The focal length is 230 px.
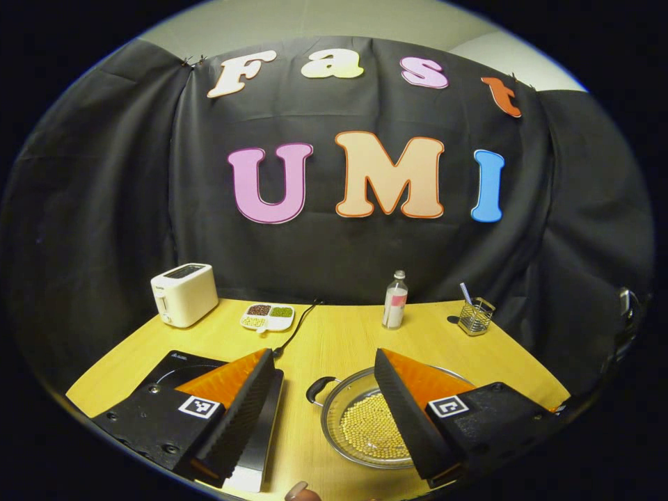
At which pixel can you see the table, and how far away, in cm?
(338,341), 52.2 cm

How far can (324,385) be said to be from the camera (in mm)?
288

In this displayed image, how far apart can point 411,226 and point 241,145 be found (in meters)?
0.65

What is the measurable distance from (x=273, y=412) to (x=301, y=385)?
0.12 m

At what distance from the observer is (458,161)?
0.59m

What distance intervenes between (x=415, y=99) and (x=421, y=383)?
838mm

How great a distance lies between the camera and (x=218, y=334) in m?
0.51

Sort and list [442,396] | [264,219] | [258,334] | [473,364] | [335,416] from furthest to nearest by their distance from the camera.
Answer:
1. [264,219]
2. [258,334]
3. [473,364]
4. [335,416]
5. [442,396]

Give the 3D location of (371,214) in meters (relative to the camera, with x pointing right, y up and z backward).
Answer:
(0.117, 0.125, -0.671)

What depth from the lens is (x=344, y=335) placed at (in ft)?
1.80

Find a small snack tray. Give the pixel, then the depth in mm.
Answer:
(267, 316), 586 mm

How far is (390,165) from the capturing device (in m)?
0.61

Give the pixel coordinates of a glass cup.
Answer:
[476, 316]

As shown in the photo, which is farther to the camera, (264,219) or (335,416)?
(264,219)

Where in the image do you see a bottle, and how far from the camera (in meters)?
[394,300], 0.556 meters

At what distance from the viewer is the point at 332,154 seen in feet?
2.06

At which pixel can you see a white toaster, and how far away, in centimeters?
(183, 295), 50.3 centimeters

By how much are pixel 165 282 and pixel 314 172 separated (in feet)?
1.87

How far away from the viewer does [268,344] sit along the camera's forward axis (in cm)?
49.2

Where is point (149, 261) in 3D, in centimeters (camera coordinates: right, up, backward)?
(-69.6, -4.1, -63.2)

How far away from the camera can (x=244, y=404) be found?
7.7cm

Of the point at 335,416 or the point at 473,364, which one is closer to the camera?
the point at 335,416
